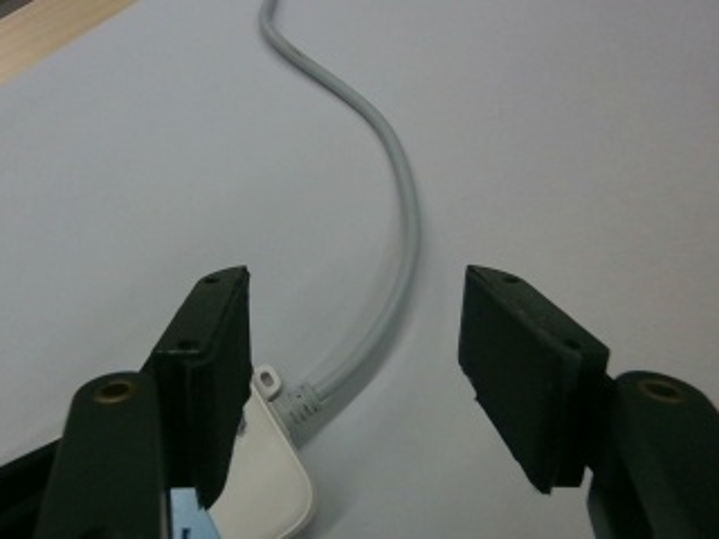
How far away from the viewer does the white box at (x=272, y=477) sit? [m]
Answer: Maybe 0.159 m.
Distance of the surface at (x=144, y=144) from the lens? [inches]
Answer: That's 10.3 in.
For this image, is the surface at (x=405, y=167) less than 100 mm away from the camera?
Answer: no
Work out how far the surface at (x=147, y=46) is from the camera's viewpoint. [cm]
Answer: Depth: 29.8 cm.
